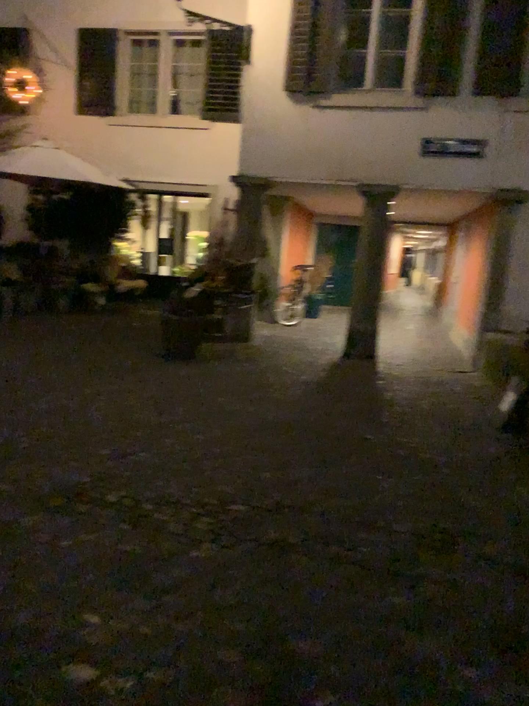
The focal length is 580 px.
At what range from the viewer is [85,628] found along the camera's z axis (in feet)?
6.41

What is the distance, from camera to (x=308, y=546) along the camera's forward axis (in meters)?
2.70

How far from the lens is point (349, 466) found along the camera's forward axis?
3822 millimetres

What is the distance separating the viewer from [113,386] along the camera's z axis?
4992 millimetres

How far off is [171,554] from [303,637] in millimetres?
703

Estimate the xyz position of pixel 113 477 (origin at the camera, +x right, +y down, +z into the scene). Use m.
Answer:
(-0.82, 0.72, 3.18)

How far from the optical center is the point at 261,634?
2027 mm

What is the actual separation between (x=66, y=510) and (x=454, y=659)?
1.77 meters

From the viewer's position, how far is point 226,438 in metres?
4.05

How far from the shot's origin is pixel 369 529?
2.94 metres

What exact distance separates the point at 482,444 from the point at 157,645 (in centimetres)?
339

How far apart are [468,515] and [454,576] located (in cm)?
73

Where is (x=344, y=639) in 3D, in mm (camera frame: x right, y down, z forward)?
(285, 1038, 2053)

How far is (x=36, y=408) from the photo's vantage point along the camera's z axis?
418 cm

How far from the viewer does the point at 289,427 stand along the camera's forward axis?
4484 millimetres

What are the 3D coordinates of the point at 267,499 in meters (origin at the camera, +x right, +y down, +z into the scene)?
(0.02, 0.83, 3.16)

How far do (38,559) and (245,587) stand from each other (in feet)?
2.72
